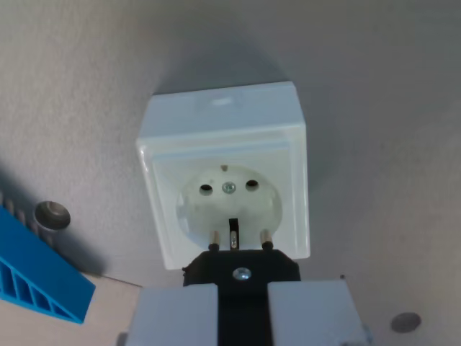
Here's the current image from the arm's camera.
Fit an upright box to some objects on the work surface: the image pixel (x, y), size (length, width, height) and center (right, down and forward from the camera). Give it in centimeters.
1. white power socket: [209, 158]; [5.9, 5.8, 4.9]; [0.0, -0.1, 18.5] cm

